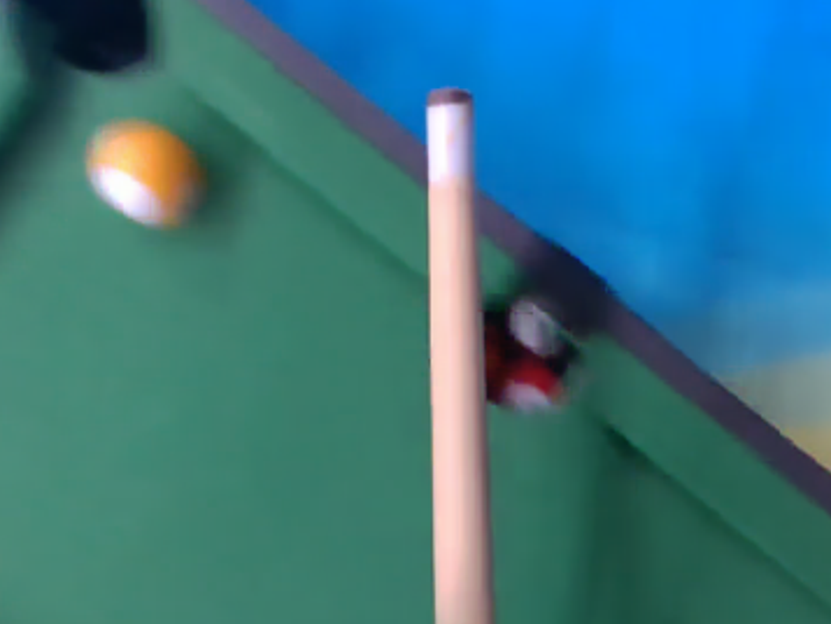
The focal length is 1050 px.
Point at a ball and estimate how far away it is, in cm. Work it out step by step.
Location: (145, 168)
Edges: (118, 212), (171, 132)
Apparent size = sqrt((171 - 118)**2 + (212 - 132)**2) = 96 px
Actual size ~ 2.6 cm
Depth = focal length * actual size / apparent size = 1050 * 2.6 / 96 = 28.4 cm
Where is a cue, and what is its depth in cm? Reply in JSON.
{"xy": [457, 378], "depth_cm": 17.7}
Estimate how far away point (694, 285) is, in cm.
35.7
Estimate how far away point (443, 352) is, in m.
0.179
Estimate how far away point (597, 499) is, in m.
0.305
